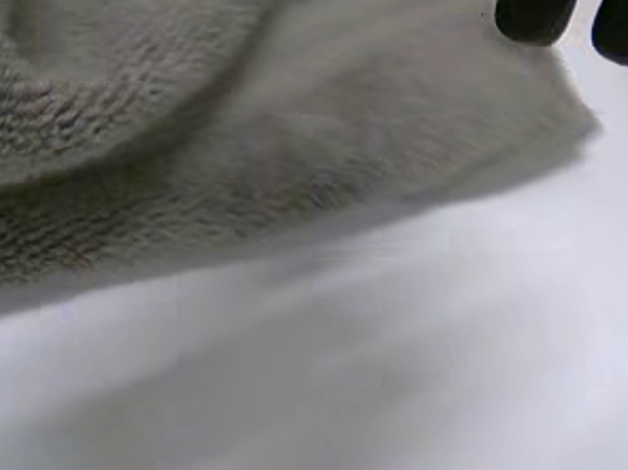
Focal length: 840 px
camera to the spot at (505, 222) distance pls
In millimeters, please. 392 mm
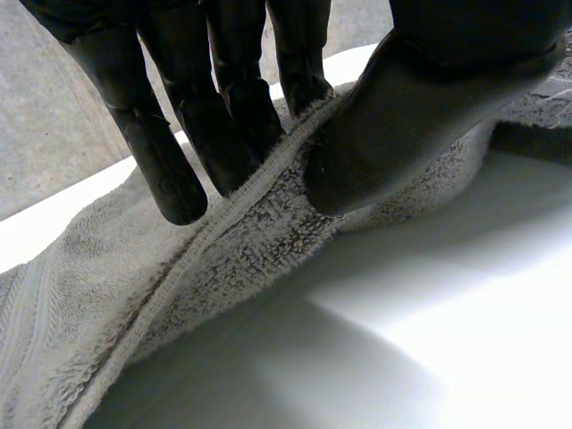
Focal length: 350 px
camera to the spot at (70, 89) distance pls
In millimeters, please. 559 mm
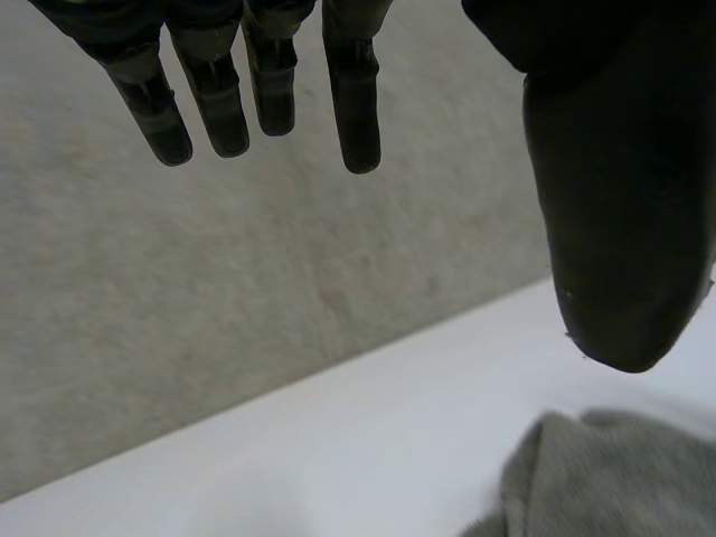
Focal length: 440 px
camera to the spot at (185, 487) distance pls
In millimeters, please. 512 mm
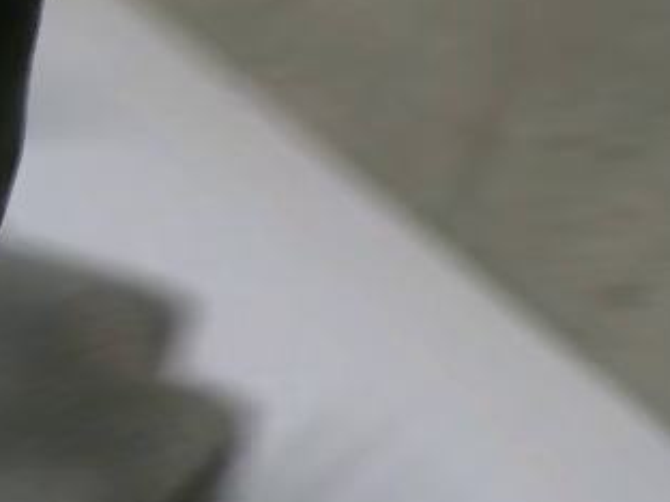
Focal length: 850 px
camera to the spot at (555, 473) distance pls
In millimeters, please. 610 mm
